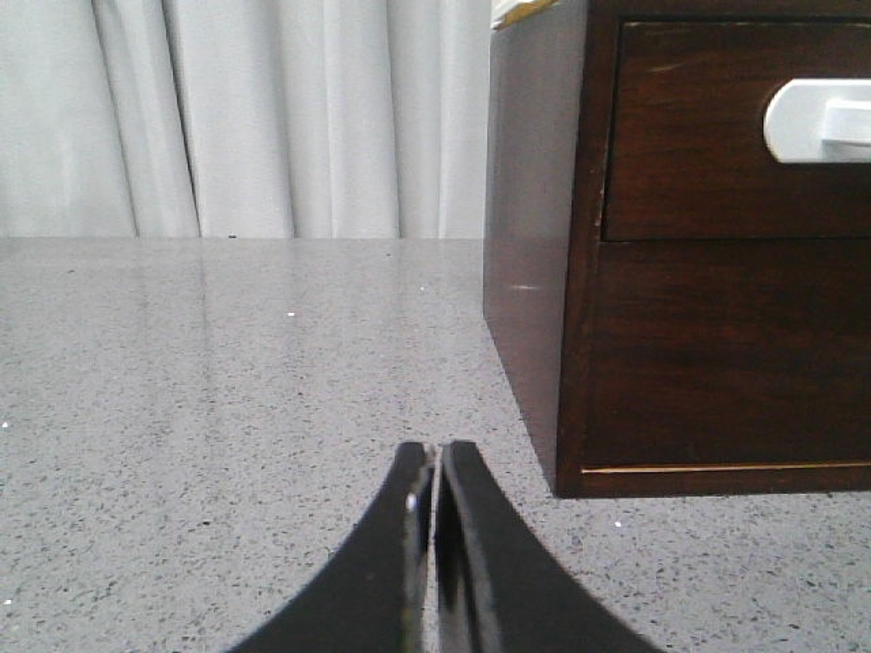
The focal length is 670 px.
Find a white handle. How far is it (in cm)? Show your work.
Position in the image: (817, 121)
Opposite edges: (816, 79), (816, 162)
Size in pixels = 162 - 79 = 83 px
Real size: about 2.9 cm
Distance from the camera = focal length * real size / size in pixels = 670 * 2.9 / 83 = 23.4 cm
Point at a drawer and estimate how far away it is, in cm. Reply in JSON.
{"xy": [708, 136], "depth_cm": 25.0}
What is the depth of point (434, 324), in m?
0.501
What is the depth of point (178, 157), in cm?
72.7
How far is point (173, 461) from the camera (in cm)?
32.4
